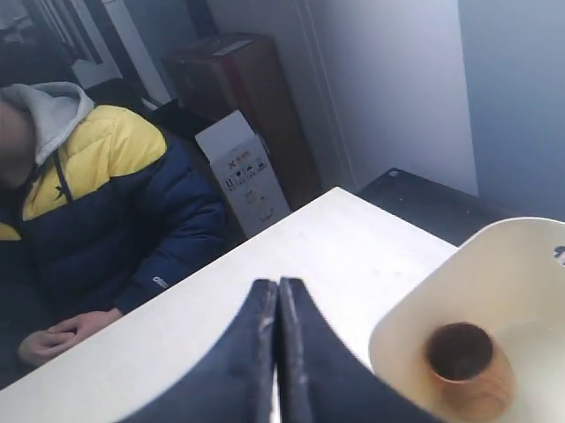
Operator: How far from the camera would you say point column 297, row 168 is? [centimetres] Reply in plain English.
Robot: From the lens, point column 297, row 168 is about 198 cm away.
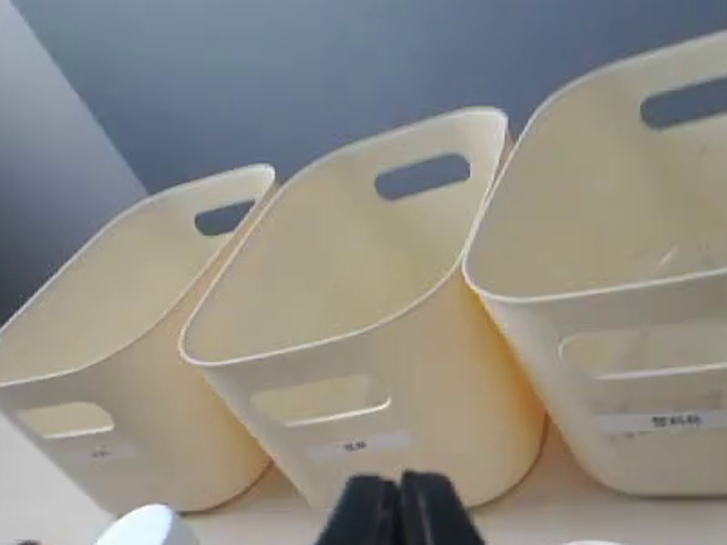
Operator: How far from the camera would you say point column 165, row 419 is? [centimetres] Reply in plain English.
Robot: From the lens, point column 165, row 419 is about 56 cm away.
